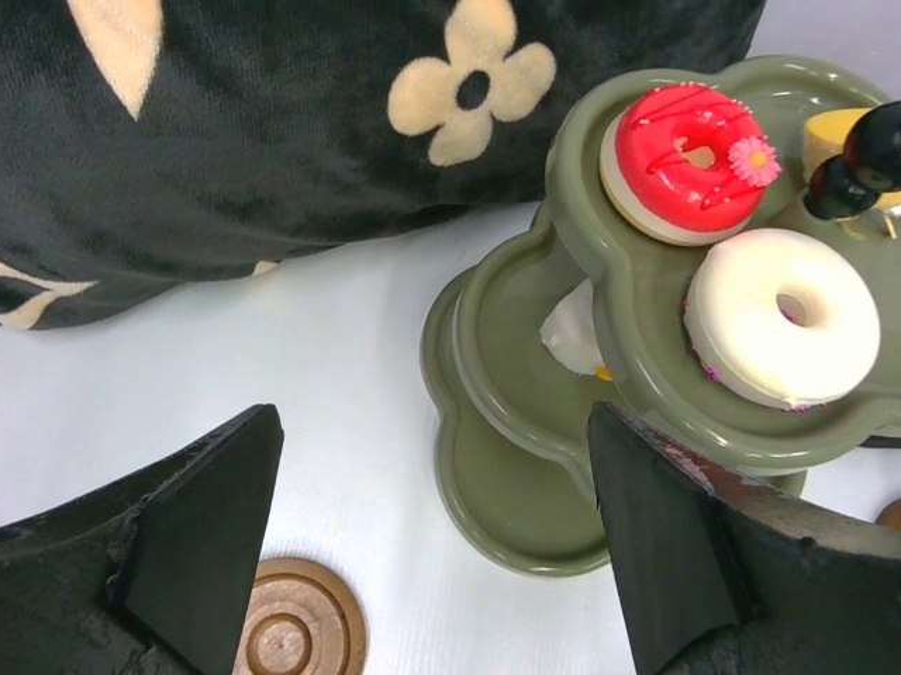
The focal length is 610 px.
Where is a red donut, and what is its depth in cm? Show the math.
Location: (687, 197)
Endpoints: (630, 107), (746, 222)
Apparent size = √((746 − 630)² + (222 − 107)²) = 163 px
True size ≈ 6.4 cm
Depth = focal length × true size ÷ apparent size = 610 × 6.4 ÷ 163 = 24.0 cm
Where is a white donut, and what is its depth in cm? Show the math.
Location: (790, 364)
Endpoints: (696, 276), (873, 365)
Apparent size = √((873 − 696)² + (365 − 276)²) = 198 px
True size ≈ 6.7 cm
Depth = focal length × true size ÷ apparent size = 610 × 6.7 ÷ 198 = 20.6 cm
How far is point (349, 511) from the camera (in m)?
0.430
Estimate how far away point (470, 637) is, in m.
0.408
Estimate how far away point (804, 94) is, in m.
0.284
